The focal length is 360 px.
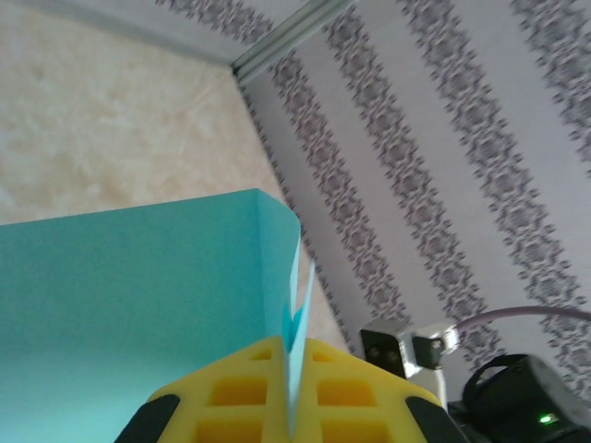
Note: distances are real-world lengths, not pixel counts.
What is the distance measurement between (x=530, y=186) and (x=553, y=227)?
0.071m

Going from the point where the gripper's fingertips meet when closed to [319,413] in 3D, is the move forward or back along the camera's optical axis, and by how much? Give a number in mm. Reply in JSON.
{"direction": "back", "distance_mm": 35}

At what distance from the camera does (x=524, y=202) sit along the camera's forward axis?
0.567 m

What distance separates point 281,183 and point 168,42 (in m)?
0.332

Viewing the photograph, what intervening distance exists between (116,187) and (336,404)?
1.256 feet

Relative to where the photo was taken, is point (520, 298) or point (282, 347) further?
point (520, 298)

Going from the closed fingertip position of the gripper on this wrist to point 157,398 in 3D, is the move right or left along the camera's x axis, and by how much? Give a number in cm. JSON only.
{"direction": "left", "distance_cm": 2.4}

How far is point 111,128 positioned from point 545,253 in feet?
2.111

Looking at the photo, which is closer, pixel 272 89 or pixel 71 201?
pixel 71 201

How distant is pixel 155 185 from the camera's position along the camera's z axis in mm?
436

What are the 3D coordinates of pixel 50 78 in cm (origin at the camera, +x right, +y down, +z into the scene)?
(-24.8, -15.1, 37.2)

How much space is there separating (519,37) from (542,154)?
0.179 m

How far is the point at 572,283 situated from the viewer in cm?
55.4

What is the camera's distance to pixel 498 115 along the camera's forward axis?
0.567 meters

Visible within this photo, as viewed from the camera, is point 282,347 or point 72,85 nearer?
point 282,347

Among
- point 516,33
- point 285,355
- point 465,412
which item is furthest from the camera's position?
point 516,33

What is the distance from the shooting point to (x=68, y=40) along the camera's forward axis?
1.340ft

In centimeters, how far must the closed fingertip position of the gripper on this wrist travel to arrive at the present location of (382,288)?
63.8

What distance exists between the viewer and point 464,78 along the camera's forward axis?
58.3 centimetres

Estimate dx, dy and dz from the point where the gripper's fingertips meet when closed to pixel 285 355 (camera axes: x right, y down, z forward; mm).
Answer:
(-2, -6, -15)

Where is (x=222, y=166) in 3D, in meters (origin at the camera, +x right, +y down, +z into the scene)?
(-0.104, -0.089, 0.560)

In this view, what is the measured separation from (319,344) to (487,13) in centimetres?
65.9

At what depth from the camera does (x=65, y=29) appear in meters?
0.410

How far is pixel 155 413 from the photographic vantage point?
0.058 metres

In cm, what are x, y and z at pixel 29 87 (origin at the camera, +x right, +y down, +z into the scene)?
(-25.4, -13.4, 35.0)

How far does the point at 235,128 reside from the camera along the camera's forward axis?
630 mm

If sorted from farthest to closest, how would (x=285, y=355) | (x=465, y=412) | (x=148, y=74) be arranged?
(x=148, y=74), (x=465, y=412), (x=285, y=355)
